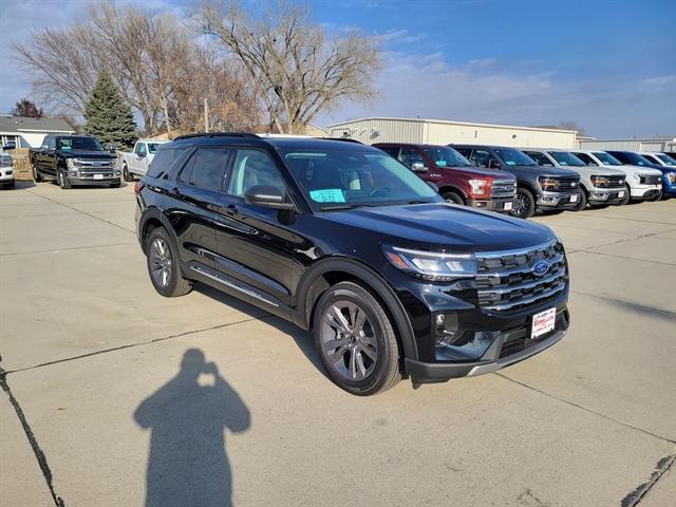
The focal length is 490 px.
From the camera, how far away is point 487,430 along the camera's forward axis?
3.05m

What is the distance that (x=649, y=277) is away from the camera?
6.89 meters

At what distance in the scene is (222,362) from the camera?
12.8 feet

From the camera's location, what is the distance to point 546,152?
15.6 metres

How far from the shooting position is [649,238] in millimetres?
10211

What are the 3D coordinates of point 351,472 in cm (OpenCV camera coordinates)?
(7, 117, 264)

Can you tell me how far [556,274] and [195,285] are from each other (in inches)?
159

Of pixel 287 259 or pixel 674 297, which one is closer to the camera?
pixel 287 259

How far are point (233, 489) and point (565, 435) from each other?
1987 millimetres

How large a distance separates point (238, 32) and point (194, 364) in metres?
41.0

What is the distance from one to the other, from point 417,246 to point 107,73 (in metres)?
49.7

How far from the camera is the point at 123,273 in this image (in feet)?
21.6

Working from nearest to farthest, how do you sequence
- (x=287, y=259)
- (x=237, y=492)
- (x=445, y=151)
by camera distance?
(x=237, y=492), (x=287, y=259), (x=445, y=151)

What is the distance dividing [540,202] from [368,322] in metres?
10.7

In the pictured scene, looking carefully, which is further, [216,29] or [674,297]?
[216,29]

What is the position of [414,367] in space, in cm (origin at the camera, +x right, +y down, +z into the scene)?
(46, 68, 296)

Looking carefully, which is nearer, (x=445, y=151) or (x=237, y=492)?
(x=237, y=492)

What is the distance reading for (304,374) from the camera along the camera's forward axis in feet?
12.2

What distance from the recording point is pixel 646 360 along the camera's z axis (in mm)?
4113

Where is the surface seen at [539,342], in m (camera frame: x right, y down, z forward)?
(1.34, 0.60, 3.29)

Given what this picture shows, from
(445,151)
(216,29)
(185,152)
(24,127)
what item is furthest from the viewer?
(24,127)

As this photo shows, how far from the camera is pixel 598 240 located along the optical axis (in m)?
9.85

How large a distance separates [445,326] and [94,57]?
5286 centimetres
